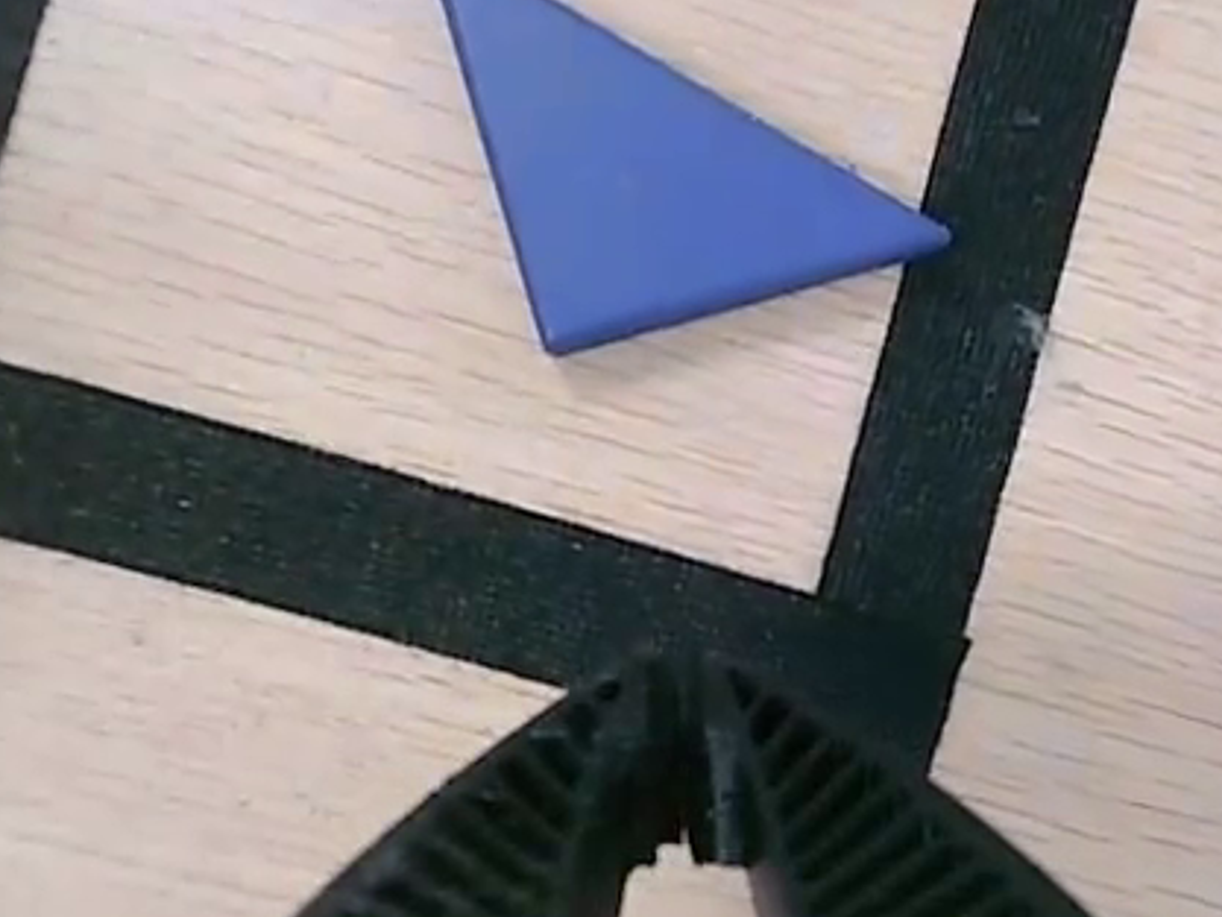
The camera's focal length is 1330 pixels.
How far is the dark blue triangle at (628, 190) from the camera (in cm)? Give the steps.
Real span ≈ 3.3 cm
Endpoints: (541, 341), (692, 80)
Span in the image = √((692 - 541)² + (341 - 80)²) = 302 px
Depth = focal length × real span / span in the image = 1330 × 3.3 / 302 = 14.5 cm
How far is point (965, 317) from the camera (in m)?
0.159
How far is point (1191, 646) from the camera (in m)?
0.162
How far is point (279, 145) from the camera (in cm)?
15.1
